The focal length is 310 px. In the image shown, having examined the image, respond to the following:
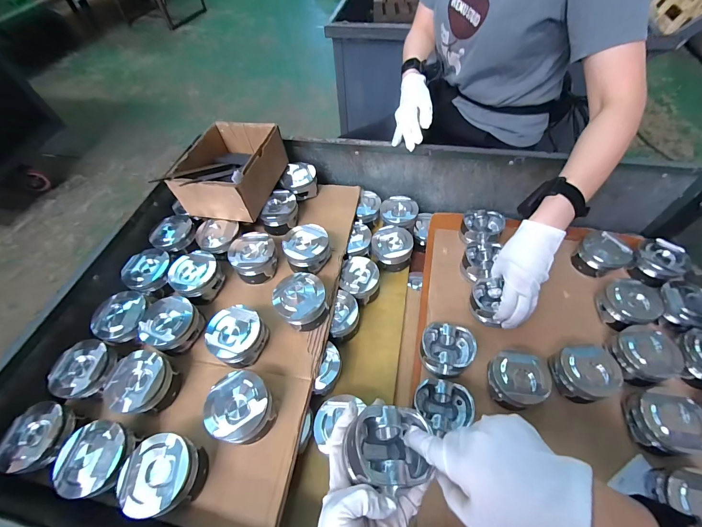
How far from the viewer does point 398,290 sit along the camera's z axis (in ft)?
2.063

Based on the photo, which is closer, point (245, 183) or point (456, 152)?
point (245, 183)

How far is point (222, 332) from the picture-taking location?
0.475 m

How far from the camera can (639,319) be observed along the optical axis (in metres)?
0.530

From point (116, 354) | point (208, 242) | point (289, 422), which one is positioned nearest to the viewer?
point (289, 422)

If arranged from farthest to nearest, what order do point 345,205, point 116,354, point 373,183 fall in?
point 373,183 → point 345,205 → point 116,354

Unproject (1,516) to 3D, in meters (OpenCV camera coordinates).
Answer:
(-0.389, 0.281, 0.345)

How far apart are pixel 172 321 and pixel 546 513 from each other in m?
0.518

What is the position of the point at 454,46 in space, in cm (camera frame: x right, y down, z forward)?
(23.0, -48.3, 69.1)

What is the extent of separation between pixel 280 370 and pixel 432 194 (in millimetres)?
516

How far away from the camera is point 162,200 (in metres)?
0.665

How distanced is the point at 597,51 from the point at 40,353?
0.988 m

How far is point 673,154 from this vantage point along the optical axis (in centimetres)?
157.7

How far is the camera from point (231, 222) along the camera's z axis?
61.7 cm

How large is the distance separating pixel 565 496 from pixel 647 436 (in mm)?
345

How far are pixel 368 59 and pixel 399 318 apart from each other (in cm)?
108.9

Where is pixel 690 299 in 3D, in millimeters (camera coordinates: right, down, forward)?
(580, 61, 530)

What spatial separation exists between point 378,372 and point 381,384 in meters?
0.022

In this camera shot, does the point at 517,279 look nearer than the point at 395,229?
Yes

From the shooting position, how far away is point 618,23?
47.0cm

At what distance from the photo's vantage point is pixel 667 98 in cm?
187.6

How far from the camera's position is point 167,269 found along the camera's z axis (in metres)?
0.566
